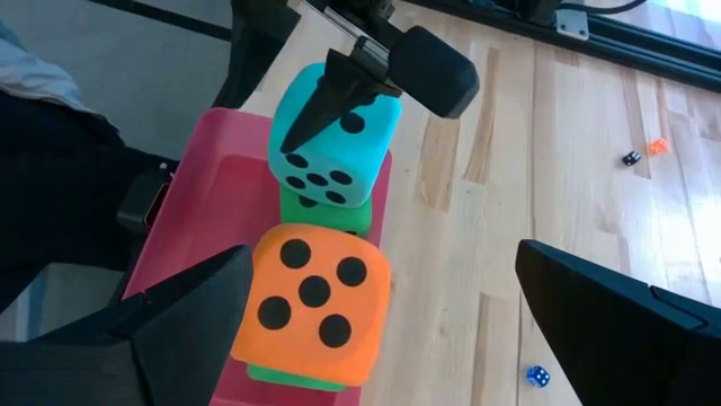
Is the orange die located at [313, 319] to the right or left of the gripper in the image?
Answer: left
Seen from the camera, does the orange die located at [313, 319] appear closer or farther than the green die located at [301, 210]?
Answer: closer
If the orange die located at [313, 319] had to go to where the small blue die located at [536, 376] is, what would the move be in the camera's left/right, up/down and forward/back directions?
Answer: 0.192 metres to the right, 0.104 metres down, 0.154 metres forward
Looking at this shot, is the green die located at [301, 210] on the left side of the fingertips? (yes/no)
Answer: yes
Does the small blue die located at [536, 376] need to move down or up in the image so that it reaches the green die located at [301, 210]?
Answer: up
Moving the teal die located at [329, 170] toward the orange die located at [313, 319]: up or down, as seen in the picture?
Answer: down
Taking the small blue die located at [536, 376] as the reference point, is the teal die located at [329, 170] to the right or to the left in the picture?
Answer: left
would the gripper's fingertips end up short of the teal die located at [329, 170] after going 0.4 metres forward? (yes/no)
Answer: no
